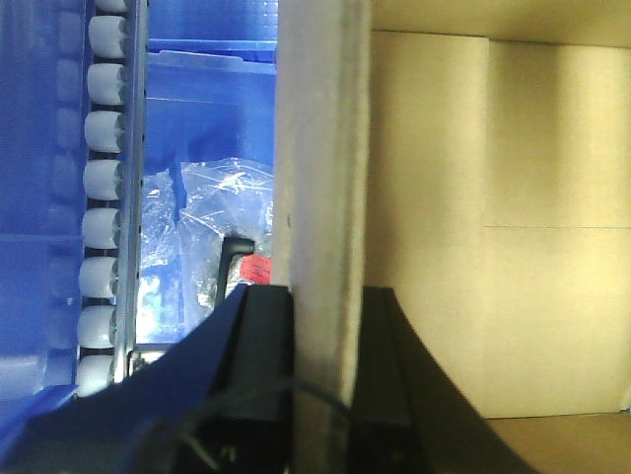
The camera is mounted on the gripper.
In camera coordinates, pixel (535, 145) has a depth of 345 millimetres.
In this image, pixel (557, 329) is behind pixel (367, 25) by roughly 259 millimetres.
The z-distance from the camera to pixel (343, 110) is 81 millimetres.
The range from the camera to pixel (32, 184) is 339 millimetres.
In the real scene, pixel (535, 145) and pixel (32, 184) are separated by 352 millimetres, point to point.
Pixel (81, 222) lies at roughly 369 millimetres from the camera.
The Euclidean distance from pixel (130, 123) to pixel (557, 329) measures 347 millimetres.
